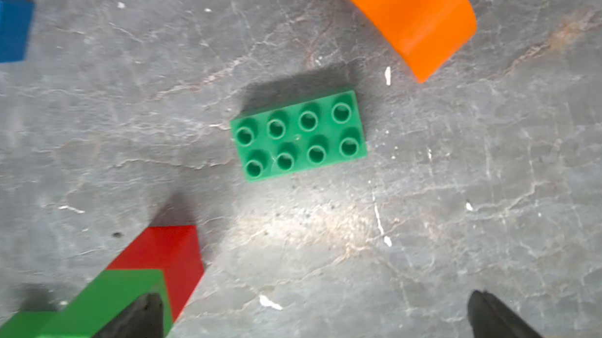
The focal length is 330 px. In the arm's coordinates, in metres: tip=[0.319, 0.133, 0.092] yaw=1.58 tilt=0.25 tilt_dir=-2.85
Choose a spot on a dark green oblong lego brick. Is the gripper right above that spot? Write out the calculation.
Dark green oblong lego brick: at (295, 138)
Going straight down, the gripper lands at: (331, 181)
Error right in the image ≈ -0.018 m
Error up in the image ≈ 0.029 m
Image right, in the arm's axes = (cos(yaw), sin(yaw)) = (cos(1.58), sin(1.58)) = (-0.009, 1.000)
Image up, in the arm's axes = (-sin(yaw), cos(yaw)) = (-1.000, -0.009)
Move = error right × image right + error up × image up = -0.018 × (-0.009, 1.000) + 0.029 × (-1.000, -0.009) = (-0.029, -0.018) m
New position = tip + move = (0.319, 0.133) + (-0.029, -0.018) = (0.290, 0.115) m
Length of the move = √((-0.029)² + (-0.018)²) = 0.034 m
Lined up (within 0.02 m)? 0.034 ≥ 0.02, so no
